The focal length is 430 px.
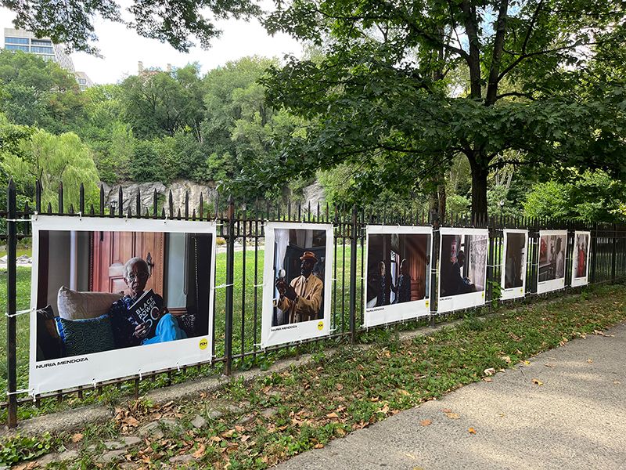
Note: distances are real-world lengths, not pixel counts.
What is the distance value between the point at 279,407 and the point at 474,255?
19.7 ft

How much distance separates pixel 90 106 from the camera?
71.2 m

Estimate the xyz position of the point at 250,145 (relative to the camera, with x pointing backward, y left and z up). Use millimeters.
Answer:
(-55375, 7927, 11417)

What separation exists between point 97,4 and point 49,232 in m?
8.08

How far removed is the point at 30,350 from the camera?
381 cm

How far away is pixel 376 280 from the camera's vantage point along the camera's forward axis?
278 inches

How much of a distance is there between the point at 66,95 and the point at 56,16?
6915 centimetres

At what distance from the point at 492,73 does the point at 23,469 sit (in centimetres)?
1231

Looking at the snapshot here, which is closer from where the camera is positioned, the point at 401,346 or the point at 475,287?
the point at 401,346

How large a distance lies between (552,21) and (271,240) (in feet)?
36.7

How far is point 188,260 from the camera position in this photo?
16.0ft

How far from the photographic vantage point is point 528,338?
736cm

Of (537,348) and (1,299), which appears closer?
(537,348)

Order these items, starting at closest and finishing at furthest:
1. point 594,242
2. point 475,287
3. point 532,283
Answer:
1. point 475,287
2. point 532,283
3. point 594,242

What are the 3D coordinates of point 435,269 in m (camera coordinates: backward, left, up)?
(-8.19, -2.31, -0.66)

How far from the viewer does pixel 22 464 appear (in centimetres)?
334

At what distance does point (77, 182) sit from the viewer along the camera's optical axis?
3353cm

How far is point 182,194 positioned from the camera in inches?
2242

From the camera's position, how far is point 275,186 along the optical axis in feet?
33.7

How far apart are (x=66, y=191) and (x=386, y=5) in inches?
1182

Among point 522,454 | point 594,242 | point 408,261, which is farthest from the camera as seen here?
point 594,242

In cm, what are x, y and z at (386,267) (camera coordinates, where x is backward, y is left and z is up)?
(-721, -121, -54)

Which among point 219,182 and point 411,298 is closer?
point 411,298
